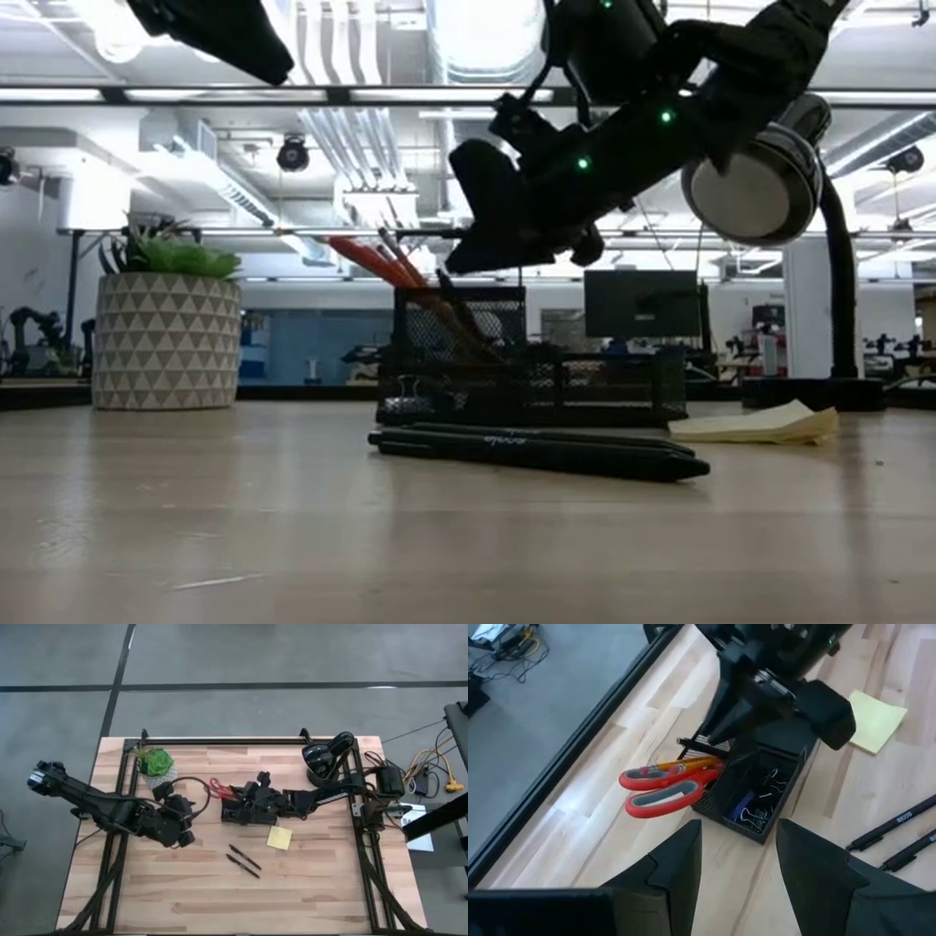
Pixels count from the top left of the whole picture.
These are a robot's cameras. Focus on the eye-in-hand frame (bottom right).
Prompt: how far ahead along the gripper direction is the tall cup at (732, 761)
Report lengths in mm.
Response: 210 mm

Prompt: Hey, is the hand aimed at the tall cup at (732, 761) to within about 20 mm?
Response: no

